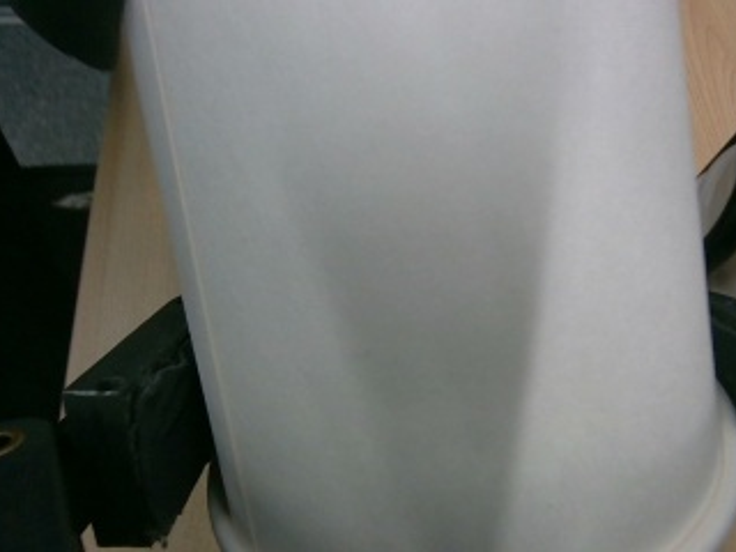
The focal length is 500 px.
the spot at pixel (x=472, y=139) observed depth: 5.0 centimeters
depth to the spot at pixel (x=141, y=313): 21.0 centimeters
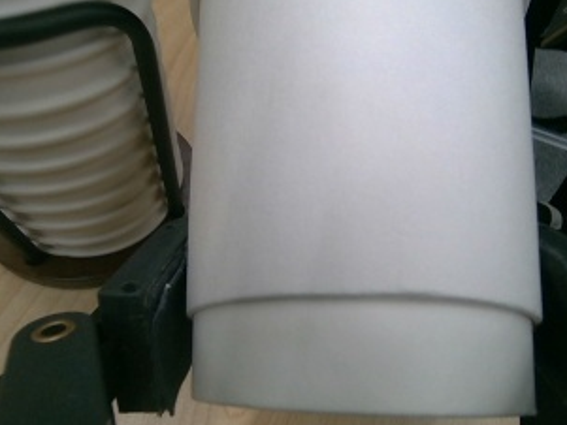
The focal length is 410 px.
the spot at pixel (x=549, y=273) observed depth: 7.3 centimeters
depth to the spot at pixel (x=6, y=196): 14.8 centimeters
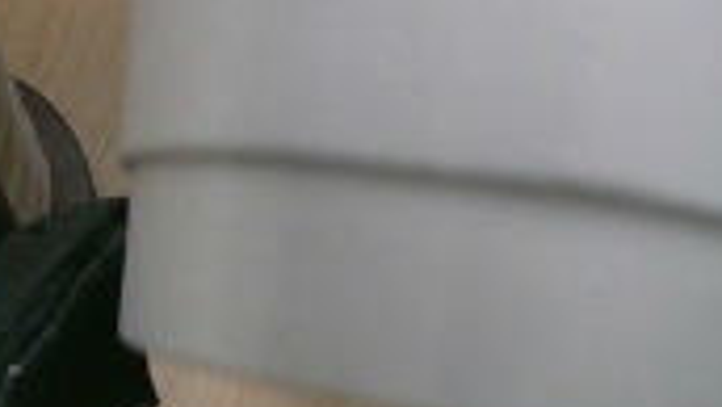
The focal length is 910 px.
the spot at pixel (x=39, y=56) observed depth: 24.2 centimeters
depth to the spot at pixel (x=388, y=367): 6.0 centimeters
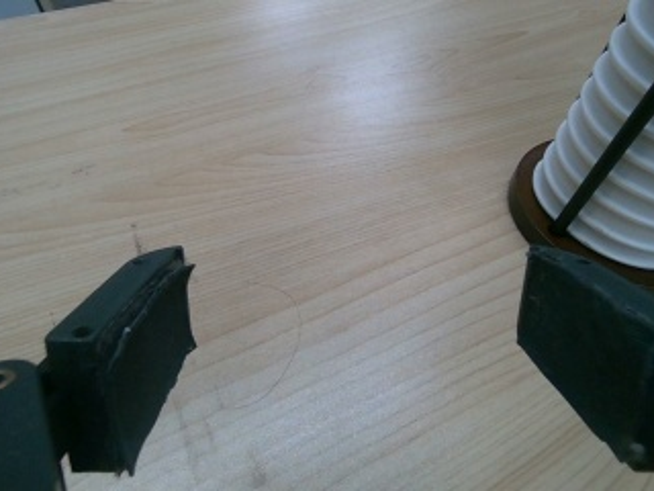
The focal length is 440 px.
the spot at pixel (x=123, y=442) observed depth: 6.9 centimeters
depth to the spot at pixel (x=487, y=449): 17.2 centimeters
